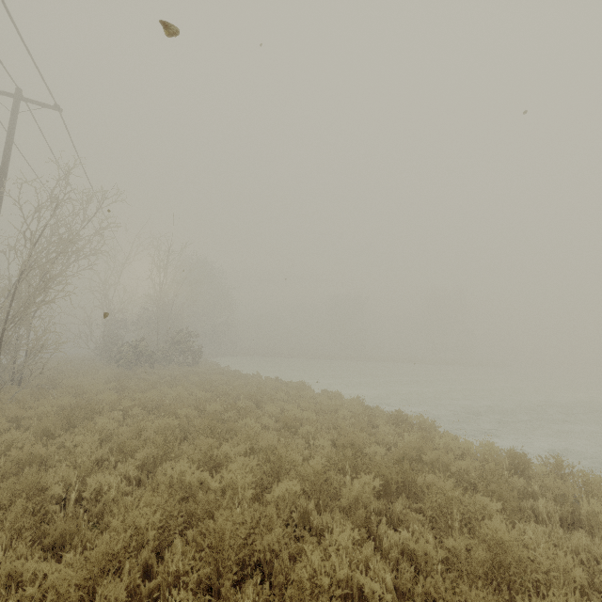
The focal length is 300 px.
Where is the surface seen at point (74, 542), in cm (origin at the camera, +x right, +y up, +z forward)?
(-278, -296, 370)

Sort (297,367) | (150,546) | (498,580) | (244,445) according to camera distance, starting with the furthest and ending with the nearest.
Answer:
(297,367)
(244,445)
(150,546)
(498,580)

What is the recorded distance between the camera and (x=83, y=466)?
5.21 metres

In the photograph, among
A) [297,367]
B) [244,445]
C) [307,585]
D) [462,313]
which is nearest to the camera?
[307,585]

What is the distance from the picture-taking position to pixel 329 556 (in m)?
3.60

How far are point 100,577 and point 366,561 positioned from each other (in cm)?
286

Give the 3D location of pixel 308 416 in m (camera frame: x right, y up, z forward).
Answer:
(0.25, -3.62, 9.45)

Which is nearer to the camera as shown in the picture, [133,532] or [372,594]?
[372,594]

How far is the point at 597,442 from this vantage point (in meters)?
9.98

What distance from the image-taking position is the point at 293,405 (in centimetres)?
1177

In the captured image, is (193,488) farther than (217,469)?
No

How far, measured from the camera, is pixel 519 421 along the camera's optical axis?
40.7 ft

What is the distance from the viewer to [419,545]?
3.62 meters

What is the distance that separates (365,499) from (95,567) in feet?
11.1

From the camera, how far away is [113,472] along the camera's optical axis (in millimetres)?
5453

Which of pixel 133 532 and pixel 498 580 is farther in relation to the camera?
pixel 133 532

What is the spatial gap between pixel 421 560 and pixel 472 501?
3.92 ft

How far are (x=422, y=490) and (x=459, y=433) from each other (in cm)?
595

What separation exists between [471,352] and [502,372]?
688 inches

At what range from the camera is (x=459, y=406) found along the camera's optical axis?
597 inches

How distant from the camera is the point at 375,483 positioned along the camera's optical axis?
188 inches
